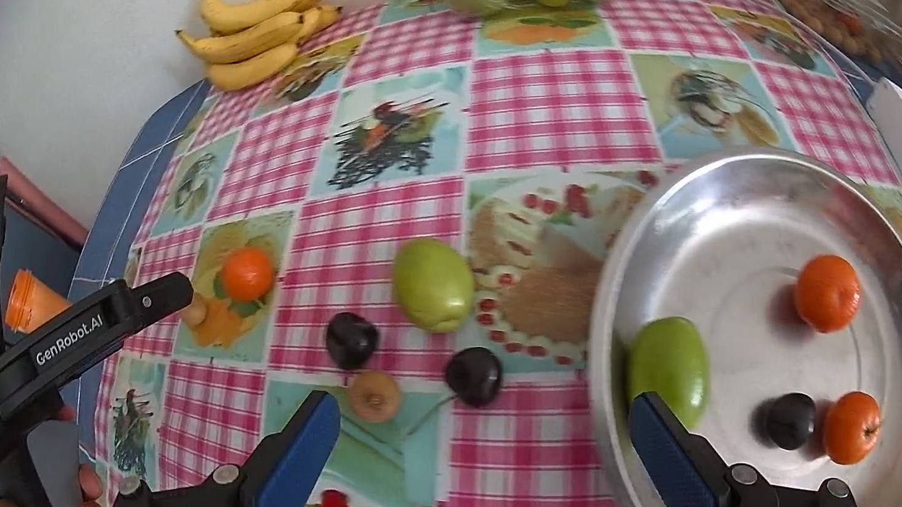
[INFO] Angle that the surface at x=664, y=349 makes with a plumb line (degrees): 74
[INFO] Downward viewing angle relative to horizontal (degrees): 59
